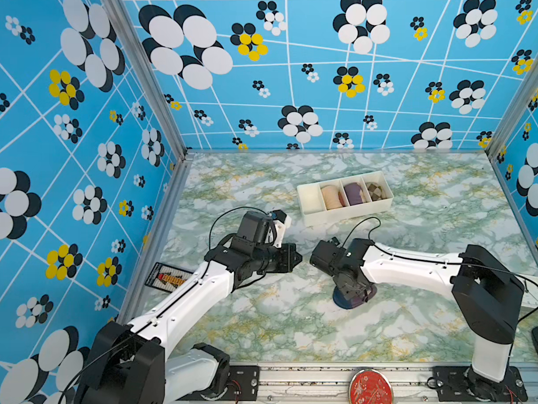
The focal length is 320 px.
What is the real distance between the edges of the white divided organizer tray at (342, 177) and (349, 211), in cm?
11.6
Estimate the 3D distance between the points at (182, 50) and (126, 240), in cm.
57.2
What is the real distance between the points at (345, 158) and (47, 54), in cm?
87.0
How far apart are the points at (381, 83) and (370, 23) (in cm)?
20.6
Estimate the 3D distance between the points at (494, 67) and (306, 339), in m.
0.960
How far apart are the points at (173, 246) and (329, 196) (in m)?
0.496
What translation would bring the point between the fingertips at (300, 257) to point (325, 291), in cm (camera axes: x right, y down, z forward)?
6.4, 10.5, 5.3
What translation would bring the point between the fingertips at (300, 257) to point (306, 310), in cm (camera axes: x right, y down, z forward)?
1.5, 14.4, 2.3
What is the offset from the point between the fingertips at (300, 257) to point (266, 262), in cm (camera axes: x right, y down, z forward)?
-6.8, -2.1, -12.8
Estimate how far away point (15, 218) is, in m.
0.591
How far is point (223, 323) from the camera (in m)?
0.843
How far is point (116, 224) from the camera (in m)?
0.895
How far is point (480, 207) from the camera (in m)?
1.065
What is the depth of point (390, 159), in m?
1.199
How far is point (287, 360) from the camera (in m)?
0.788
